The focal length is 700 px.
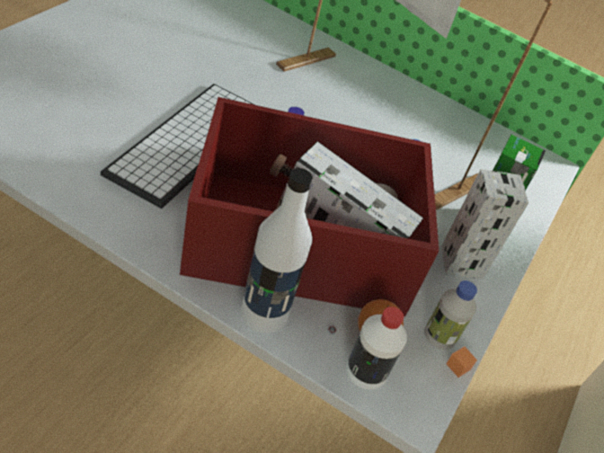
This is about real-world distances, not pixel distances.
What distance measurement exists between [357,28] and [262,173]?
0.582 m

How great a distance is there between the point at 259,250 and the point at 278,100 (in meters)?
0.612

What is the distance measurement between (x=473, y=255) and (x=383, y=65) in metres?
0.661

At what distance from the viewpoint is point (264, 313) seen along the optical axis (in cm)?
105.5

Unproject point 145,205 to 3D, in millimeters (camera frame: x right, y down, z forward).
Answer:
(-271, -37, 1226)

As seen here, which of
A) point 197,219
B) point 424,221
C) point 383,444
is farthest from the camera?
point 383,444

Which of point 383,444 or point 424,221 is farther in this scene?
point 383,444

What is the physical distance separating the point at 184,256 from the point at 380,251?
306 mm

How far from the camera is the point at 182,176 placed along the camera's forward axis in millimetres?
1268

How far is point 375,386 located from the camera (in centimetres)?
105.2

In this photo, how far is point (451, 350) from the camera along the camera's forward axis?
3.737 ft

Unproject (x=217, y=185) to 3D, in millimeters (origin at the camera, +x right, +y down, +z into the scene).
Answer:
(-155, -75, 1290)

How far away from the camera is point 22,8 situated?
266.4 centimetres

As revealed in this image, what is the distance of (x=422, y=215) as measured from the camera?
1.136 m

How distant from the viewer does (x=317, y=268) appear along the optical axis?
1.098 metres

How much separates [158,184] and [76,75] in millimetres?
360

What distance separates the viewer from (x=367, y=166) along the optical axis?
126.4 cm

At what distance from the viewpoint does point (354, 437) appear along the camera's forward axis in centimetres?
171.6

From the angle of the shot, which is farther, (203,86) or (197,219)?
(203,86)

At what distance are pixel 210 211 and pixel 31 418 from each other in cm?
86.8

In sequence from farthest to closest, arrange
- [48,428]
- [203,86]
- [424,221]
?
[48,428] > [203,86] > [424,221]

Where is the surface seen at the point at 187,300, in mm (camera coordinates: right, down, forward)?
(-179, 116, 1107)

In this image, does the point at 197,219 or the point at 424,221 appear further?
the point at 424,221
